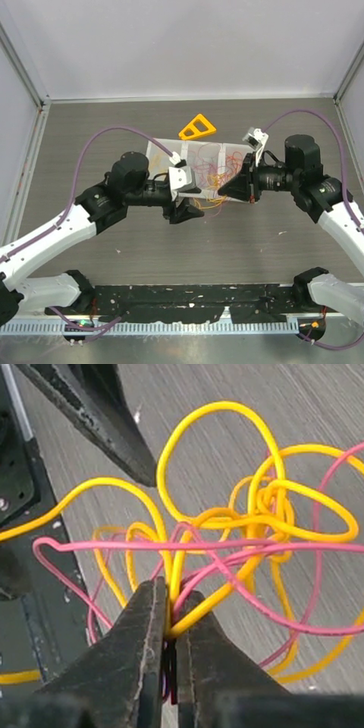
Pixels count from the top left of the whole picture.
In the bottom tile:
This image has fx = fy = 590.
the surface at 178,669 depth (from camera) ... 9.4 centimeters
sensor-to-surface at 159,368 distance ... 51.4 centimeters
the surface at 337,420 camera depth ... 41.7 centimeters
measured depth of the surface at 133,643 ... 10.2 centimeters
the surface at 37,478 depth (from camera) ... 54.5 centimeters
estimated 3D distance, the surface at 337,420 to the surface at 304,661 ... 17.0 centimeters
